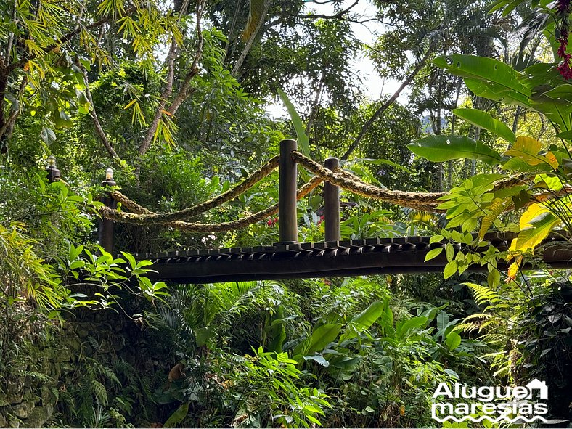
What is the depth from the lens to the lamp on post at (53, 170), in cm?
457.4
